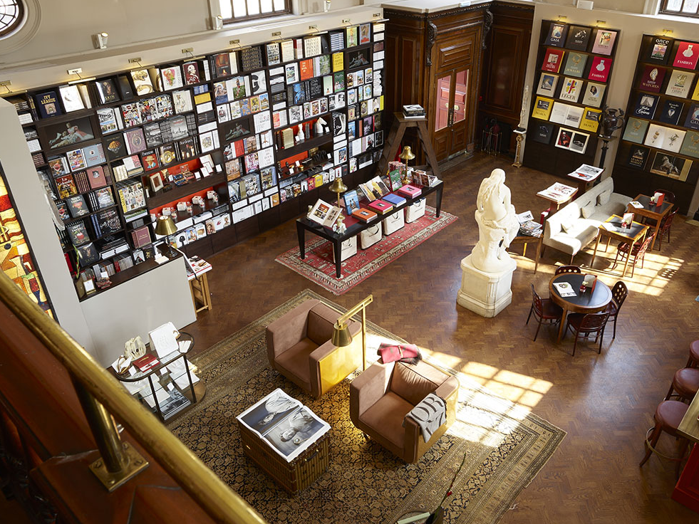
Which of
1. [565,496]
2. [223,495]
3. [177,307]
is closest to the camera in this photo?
[223,495]

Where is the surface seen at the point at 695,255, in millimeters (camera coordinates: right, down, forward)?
(5812, -101, 9362)

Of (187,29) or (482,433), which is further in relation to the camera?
(187,29)

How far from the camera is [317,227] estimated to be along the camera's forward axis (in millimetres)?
8850

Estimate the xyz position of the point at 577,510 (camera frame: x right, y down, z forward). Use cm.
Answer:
(221, 240, 553)

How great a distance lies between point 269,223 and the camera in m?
10.3

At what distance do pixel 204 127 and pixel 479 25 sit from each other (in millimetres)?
6260

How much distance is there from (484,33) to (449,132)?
213 centimetres

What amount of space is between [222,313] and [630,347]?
5.60 meters

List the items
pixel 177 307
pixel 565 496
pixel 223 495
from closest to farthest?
pixel 223 495 → pixel 565 496 → pixel 177 307

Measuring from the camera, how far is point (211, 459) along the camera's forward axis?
614 centimetres

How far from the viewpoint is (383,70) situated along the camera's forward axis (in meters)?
11.1

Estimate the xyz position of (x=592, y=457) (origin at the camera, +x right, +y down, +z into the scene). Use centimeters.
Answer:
(258, 208, 605)

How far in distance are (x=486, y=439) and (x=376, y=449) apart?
47.6 inches

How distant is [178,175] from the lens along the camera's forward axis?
875cm

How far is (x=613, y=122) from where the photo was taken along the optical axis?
34.6 ft

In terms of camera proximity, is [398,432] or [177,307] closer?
[398,432]

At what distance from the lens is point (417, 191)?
978cm

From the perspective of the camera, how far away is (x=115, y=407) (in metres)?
1.05

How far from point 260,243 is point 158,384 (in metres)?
3.64

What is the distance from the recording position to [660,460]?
598 cm

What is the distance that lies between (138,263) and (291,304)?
229cm

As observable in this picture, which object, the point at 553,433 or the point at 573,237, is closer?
the point at 553,433
